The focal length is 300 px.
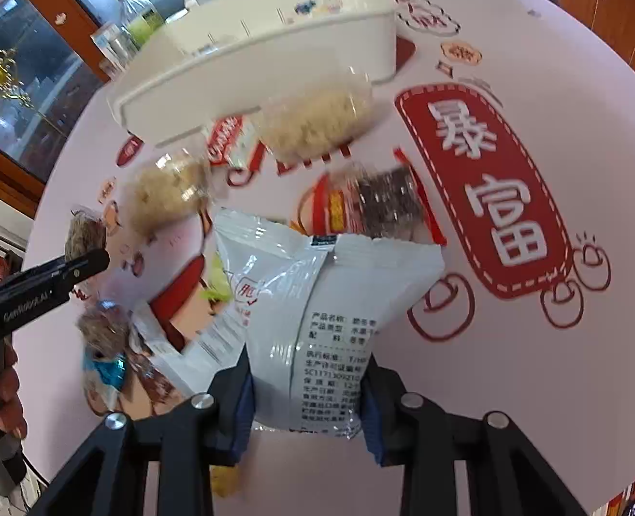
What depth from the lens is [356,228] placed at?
0.189 meters

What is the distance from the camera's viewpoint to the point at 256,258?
107 mm

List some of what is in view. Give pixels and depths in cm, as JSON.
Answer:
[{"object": "white foil bag", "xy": [329, 302], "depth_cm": 9.1}, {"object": "red-edged seed bar", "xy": [381, 205], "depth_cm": 18.4}]

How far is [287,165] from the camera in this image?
0.239 m

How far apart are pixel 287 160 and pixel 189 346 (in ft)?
0.533

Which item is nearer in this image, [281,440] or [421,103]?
[281,440]

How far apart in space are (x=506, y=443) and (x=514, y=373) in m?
0.119

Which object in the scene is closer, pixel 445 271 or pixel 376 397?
pixel 376 397

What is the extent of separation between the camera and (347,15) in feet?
0.583

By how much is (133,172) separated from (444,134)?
1.129 ft

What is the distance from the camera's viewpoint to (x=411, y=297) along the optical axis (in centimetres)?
9.6

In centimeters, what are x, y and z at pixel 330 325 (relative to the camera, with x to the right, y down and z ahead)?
(0.4, 2.1, 8.8)

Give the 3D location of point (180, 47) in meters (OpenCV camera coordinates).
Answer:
(-0.224, -0.356, 0.361)

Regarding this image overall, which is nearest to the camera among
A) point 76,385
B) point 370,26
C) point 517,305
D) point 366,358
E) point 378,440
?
point 378,440

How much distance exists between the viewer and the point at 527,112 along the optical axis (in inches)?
8.09

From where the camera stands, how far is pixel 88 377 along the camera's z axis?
18.2 cm

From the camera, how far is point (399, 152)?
8.56 inches

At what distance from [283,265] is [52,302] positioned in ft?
0.512
